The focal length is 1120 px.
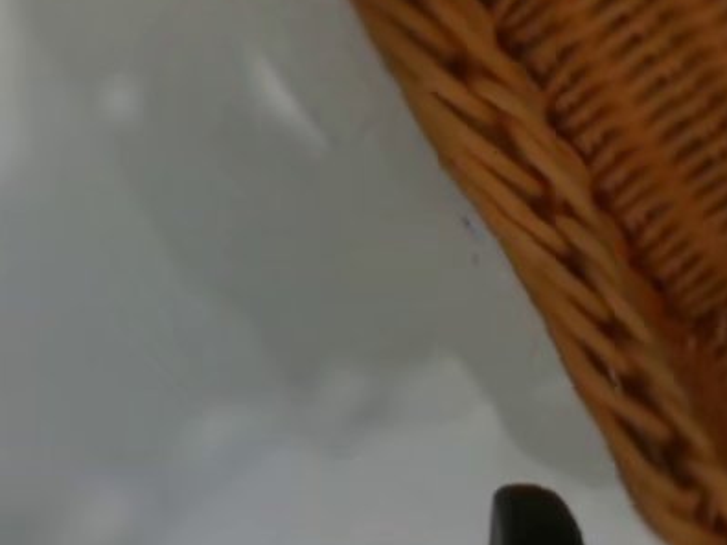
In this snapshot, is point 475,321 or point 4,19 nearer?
point 4,19

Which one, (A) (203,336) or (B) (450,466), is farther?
(B) (450,466)

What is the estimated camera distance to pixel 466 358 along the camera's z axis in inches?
10.91

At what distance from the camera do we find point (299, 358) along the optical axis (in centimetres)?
26.8

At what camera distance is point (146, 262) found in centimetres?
25.6

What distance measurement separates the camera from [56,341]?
255mm

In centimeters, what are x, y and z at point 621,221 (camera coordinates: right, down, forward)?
(5.8, -1.1, 25.8)

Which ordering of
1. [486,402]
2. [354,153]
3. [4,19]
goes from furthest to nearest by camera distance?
[486,402] → [354,153] → [4,19]

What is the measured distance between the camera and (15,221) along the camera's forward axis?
9.75 inches

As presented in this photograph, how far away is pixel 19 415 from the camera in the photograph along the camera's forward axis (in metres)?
0.257

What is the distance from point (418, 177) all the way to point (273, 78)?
0.041 metres

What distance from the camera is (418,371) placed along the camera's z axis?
27.5 cm

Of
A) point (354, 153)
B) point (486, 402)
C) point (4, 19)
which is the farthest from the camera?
point (486, 402)

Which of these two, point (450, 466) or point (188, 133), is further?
point (450, 466)

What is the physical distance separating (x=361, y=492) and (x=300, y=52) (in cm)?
10.8

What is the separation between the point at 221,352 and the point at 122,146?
0.053 metres

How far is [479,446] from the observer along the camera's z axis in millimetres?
283

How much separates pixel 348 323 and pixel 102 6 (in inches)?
3.56

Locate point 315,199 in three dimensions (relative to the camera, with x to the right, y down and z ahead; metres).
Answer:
(-0.011, -0.017, 0.261)

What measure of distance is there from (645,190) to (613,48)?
3.3 centimetres

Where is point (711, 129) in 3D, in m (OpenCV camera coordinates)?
(0.078, -0.032, 0.259)

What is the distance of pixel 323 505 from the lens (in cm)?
27.8
